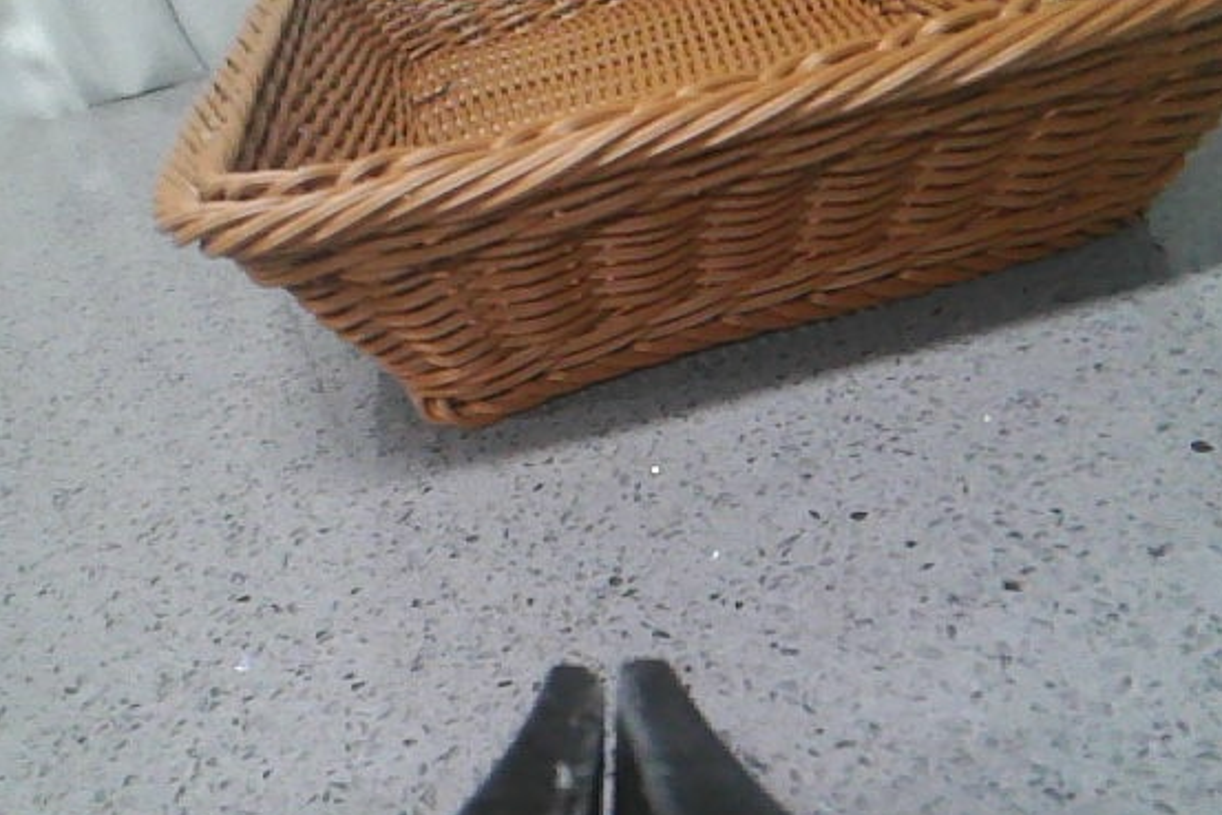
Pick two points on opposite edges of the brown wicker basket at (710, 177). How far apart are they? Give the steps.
True span ≈ 20.3 cm
Edges: (157, 212), (1143, 212)
Apparent span = 1143 − 157 = 986 px
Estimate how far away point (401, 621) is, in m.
0.20
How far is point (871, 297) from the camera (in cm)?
24.2
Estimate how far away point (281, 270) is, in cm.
19.4
